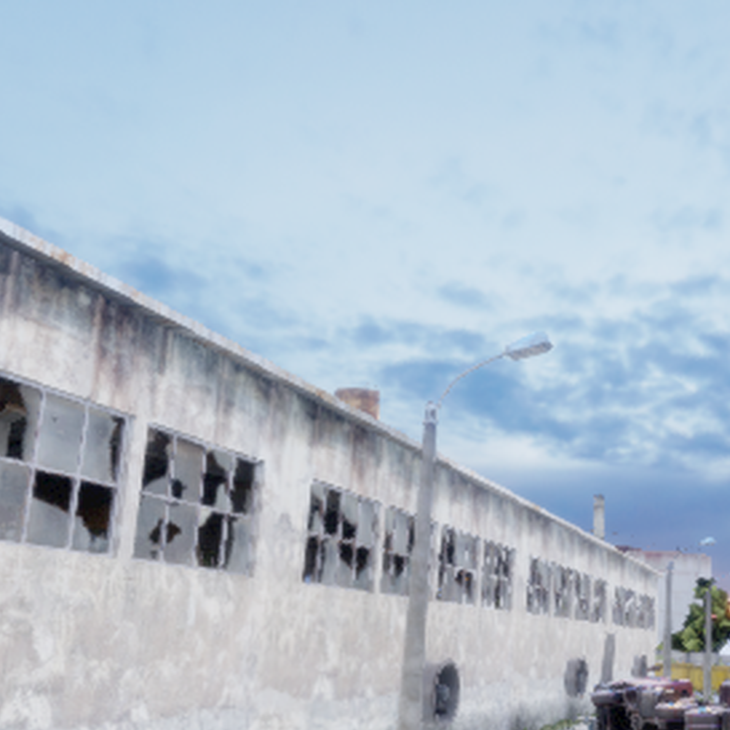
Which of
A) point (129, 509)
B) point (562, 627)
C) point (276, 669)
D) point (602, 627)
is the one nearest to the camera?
point (129, 509)

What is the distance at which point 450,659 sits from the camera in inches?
1042

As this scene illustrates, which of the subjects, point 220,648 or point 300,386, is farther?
point 300,386

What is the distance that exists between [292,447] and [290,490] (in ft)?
3.39

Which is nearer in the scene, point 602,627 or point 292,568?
point 292,568

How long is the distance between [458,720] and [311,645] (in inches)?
413

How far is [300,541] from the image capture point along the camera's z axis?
20.8 meters

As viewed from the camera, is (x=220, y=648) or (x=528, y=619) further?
(x=528, y=619)

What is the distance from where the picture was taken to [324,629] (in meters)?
21.4

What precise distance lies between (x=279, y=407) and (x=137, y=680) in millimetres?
7104

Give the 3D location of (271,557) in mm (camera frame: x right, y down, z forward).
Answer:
(-2097, 4568, 19725)

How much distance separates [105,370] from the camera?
630 inches

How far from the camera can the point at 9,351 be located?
14338 mm

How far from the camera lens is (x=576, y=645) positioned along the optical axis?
4258 cm

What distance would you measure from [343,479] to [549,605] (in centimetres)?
2035

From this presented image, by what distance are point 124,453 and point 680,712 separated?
16.9m

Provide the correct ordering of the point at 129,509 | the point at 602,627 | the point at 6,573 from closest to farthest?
1. the point at 6,573
2. the point at 129,509
3. the point at 602,627

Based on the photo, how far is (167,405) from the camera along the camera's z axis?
17.3 m

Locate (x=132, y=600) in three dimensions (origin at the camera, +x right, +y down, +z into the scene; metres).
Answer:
(-4.20, 4.43, 15.90)

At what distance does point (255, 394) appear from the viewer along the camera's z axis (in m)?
19.8

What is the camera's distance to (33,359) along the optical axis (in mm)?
14704

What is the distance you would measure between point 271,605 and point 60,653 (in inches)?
234

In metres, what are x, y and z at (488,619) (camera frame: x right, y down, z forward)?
(4.75, 9.90, 31.50)
